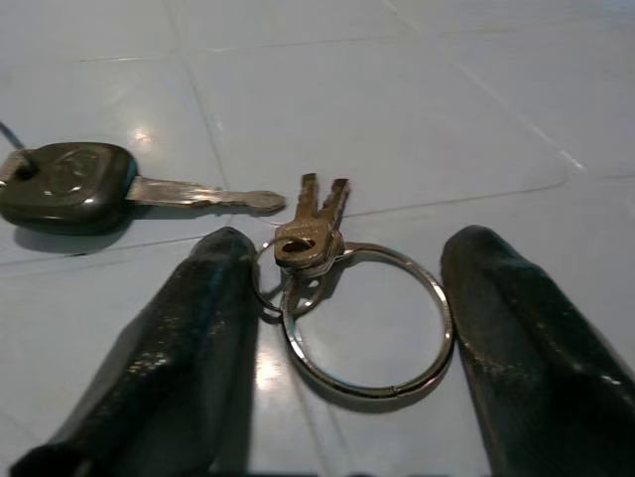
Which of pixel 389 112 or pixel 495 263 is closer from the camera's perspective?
pixel 495 263

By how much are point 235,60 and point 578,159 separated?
0.517 feet

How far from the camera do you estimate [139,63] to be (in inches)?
7.67

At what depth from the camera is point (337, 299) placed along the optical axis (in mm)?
107

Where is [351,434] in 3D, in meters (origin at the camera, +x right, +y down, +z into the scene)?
(0.007, 0.043, 0.086)

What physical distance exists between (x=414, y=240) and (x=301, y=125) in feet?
0.230

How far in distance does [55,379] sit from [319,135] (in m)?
0.114

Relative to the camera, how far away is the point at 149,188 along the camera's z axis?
13.0cm

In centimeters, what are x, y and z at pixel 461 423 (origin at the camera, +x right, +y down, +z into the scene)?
(3.1, 4.1, 8.6)

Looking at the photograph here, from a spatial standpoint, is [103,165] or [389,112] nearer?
[103,165]

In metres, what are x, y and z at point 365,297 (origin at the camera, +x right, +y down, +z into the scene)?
(0.013, 0.017, 0.108)

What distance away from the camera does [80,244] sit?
11.8cm

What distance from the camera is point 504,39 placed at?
0.224 metres

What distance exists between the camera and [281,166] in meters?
0.144

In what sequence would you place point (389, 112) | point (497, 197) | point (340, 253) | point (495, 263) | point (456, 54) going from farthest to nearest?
point (456, 54) → point (389, 112) → point (497, 197) → point (340, 253) → point (495, 263)

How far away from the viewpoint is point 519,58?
0.688 feet

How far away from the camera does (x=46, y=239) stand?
11.9 cm

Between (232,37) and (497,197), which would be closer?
(497,197)

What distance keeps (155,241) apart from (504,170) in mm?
122

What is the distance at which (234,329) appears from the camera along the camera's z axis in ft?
0.291

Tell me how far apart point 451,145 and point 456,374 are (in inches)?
3.68

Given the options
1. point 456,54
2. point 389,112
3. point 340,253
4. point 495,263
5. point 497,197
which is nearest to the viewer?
point 495,263

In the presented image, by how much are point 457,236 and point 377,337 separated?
0.033m
